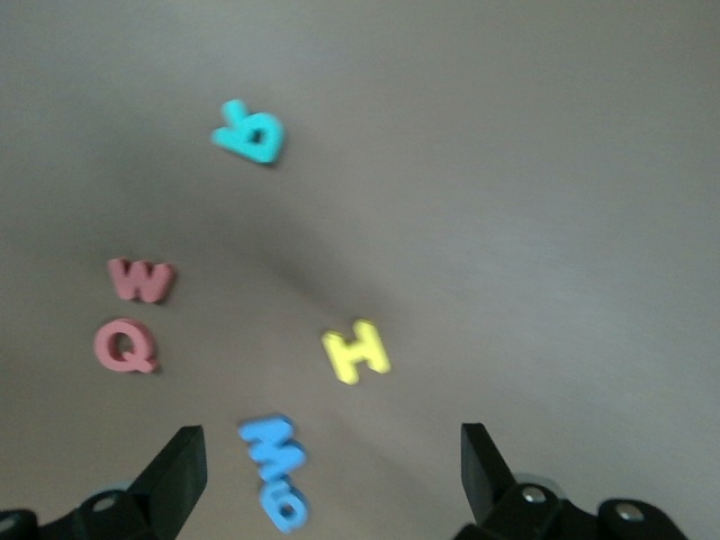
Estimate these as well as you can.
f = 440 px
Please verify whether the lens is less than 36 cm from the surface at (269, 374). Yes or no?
yes

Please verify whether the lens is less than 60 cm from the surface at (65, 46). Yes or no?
yes

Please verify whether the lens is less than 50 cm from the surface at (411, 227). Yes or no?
yes

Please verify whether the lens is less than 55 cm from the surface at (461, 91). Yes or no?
yes

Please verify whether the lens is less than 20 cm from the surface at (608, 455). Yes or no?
no

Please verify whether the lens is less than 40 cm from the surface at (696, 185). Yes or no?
yes

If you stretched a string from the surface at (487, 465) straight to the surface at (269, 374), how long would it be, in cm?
approximately 17.8 cm

